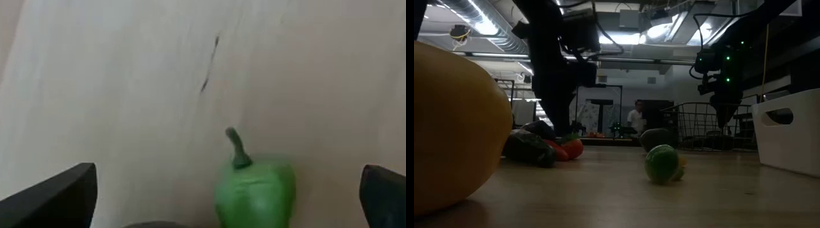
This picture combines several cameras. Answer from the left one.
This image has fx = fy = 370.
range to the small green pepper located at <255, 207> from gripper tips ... 13 mm.
